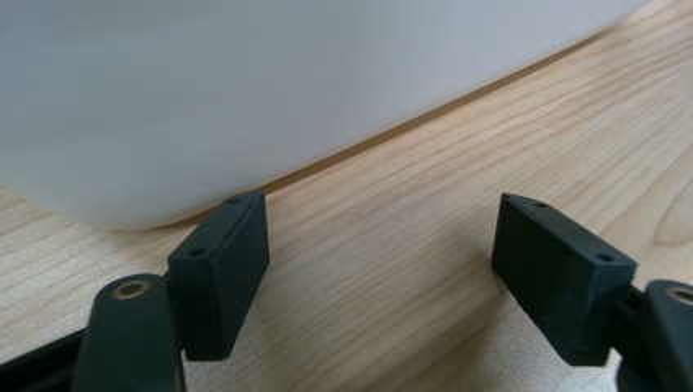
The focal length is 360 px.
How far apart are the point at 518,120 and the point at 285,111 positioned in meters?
0.093

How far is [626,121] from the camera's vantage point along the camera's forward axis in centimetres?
13.4

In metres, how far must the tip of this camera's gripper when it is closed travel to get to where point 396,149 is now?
0.029

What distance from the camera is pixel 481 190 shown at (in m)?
0.118

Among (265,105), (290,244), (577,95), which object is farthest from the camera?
(577,95)

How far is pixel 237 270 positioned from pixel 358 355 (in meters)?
0.042

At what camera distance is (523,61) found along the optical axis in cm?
13.0

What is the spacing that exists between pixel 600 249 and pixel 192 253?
7.5cm

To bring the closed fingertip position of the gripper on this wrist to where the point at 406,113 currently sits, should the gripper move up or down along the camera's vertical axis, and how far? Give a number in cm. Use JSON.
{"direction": "up", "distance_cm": 3.4}

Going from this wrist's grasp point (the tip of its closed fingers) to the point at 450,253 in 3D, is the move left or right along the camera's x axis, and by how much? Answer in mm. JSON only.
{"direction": "right", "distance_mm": 22}

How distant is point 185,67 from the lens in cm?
6.8

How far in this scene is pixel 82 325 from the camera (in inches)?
3.76

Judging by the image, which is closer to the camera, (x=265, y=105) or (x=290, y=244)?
(x=265, y=105)

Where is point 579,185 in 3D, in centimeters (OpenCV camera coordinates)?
(7.9, -0.4, 11.9)

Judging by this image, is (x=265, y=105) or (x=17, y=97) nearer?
(x=17, y=97)

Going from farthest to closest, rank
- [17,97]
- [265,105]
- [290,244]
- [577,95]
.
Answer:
[577,95]
[290,244]
[265,105]
[17,97]

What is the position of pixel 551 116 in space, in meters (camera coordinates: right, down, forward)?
(0.078, -0.030, 0.135)

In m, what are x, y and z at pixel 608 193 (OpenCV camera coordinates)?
(0.088, -0.001, 0.118)

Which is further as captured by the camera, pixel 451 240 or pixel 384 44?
pixel 451 240

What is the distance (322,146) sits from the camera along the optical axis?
0.349ft

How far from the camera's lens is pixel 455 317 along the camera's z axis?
0.098 metres

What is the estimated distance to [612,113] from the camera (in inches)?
5.34

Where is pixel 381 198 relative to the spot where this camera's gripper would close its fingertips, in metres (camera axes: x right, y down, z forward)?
(0.002, -0.007, 0.003)

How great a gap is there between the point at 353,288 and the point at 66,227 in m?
0.091

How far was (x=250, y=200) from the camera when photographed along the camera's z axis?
0.085 meters

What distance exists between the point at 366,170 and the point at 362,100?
2.9cm

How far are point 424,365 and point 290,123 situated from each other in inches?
2.83
